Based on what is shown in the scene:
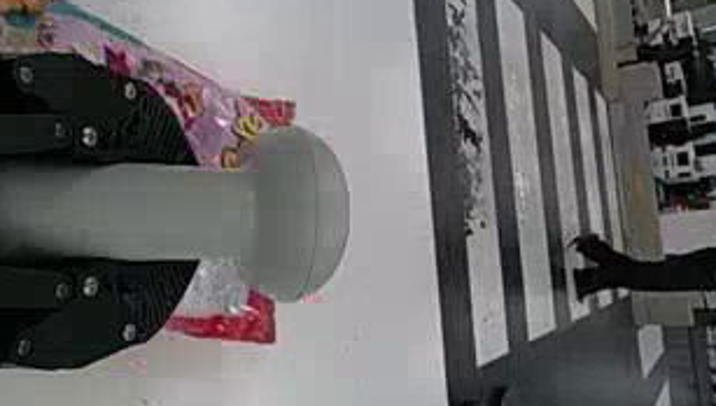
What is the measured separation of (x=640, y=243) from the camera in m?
6.236

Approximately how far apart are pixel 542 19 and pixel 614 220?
8.412ft

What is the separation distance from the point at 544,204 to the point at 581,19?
9.591 feet

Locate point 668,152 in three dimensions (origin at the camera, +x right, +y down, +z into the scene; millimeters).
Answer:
(4856, -787, 7963)

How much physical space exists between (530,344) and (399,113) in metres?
2.764

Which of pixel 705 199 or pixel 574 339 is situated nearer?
pixel 574 339

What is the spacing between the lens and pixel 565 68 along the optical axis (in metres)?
4.495

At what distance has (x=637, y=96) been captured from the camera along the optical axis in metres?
6.076

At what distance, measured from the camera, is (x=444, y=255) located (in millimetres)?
2247

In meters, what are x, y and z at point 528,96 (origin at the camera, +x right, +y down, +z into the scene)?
(1.173, -0.733, 3.513)

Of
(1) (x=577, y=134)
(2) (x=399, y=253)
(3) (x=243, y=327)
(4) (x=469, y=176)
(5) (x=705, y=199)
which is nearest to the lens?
(3) (x=243, y=327)

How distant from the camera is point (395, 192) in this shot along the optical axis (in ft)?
1.824

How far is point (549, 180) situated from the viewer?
3690mm

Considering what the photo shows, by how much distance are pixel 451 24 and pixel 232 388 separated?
255.6cm

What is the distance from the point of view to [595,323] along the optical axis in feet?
14.045

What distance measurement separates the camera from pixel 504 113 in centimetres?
309.9

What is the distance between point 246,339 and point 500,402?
2.503 meters

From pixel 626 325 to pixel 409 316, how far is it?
18.374 feet

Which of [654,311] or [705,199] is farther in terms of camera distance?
[705,199]

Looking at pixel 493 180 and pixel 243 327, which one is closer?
pixel 243 327

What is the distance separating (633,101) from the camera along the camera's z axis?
20.218 feet

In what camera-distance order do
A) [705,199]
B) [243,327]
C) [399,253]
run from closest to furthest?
1. [243,327]
2. [399,253]
3. [705,199]

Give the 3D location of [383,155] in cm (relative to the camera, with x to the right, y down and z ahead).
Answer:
(2.7, -5.2, 54.9)
